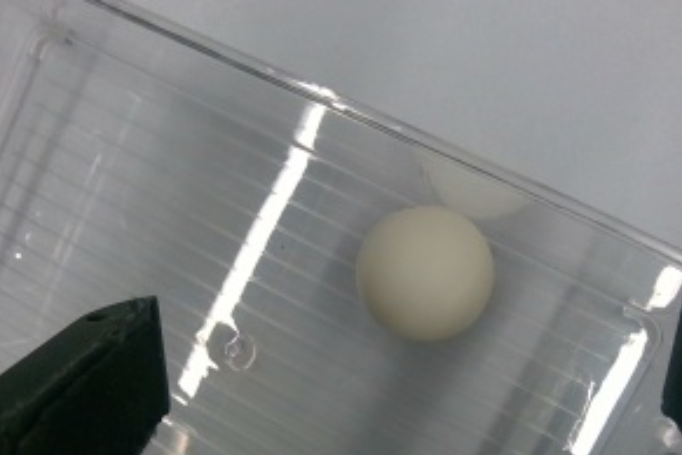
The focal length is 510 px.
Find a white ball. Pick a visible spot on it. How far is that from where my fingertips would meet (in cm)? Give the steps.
Where the fingertips would meet: at (413, 315), depth ≈ 11.4 cm
White ball: at (423, 263), depth ≈ 13.7 cm
Forward = object depth − fingertip depth = 13.7 − 11.4 = 2.3 cm
Right of the fingertips ≈ 0.5 cm
Down from the fingertips ≈ -1.2 cm
Distance = √(forward² + right² + down²) = √(2.3² + 0.5² + (-1.2)²) = 2.6 cm
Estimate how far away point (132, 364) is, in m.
0.077
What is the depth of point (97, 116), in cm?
19.6
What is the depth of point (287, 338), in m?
0.188
